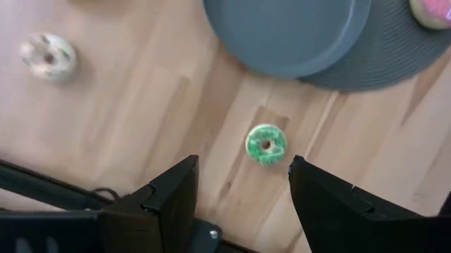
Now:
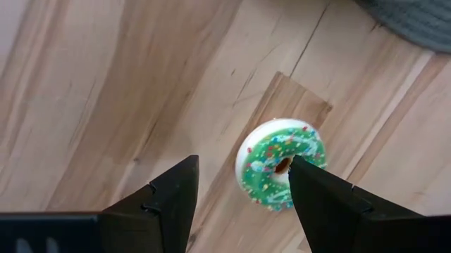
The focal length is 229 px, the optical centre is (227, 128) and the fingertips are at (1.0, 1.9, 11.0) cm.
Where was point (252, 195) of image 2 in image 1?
[254, 157]
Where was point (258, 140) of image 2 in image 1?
[253, 132]
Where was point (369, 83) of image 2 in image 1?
[306, 107]
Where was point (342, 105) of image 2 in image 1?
[294, 118]
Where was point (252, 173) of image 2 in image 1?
[252, 146]
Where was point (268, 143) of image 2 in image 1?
[256, 132]
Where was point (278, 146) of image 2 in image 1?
[261, 134]
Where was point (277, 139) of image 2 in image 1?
[260, 131]
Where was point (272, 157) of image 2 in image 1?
[258, 138]
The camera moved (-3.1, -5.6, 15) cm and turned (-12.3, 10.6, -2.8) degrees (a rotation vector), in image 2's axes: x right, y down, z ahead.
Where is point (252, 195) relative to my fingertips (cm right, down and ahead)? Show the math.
Match in image 1: (254, 157)
Lens distortion: small
Without the rotation = (254, 157) rotated by (12.3, -10.6, 2.8) degrees = (211, 108)
Disparity in y = 108 − 195 = -87 px
Pixels from centre = 108 − 128 = -20 px
Depth = (focal length × move down − pixels from centre × move ahead) / disparity = (229 × (-5.6) − (-20) × 15) / (-87) = (-1282.4 − (-300)) / (-87) = -982.4 / (-87) = 11.3 cm
Right of the camera = (x − centre x) × depth / focal length = (252 − 227) × 11.3 / 229 = 1.2 cm
Down from the camera = (y − centre y) × depth / focal length = (195 − 128) × 11.3 / 229 = 3.3 cm
Offset = (right, down, depth) − fingertips = (1.2, 3.3, 11.3) − (1.0, 1.9, 11.0) = (0.2, 1.4, 0.3) cm
Between the fingers? maybe
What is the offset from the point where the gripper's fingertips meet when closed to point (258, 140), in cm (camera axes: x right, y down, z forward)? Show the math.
Match in image 1: (253, 132)
Lens distortion: small
Without the rotation = (253, 132) rotated by (12.3, -10.6, 2.8) degrees = (211, 82)
Disparity in y = 82 − 140 = -58 px
Pixels from centre = 82 − 128 = -46 px
Depth = (focal length × move down − pixels from centre × move ahead) / disparity = (229 × (-5.6) − (-46) × 15) / (-58) = (-1282.4 − (-690)) / (-58) = -592.4 / (-58) = 10.2 cm
Right of the camera = (x − centre x) × depth / focal length = (258 − 227) × 10.2 / 229 = 1.4 cm
Down from the camera = (y − centre y) × depth / focal length = (140 − 128) × 10.2 / 229 = 0.5 cm
Offset = (right, down, depth) − fingertips = (1.4, 0.5, 10.2) − (1.0, 1.9, 11.0) = (0.4, -1.4, -0.8) cm
Between the fingers? maybe
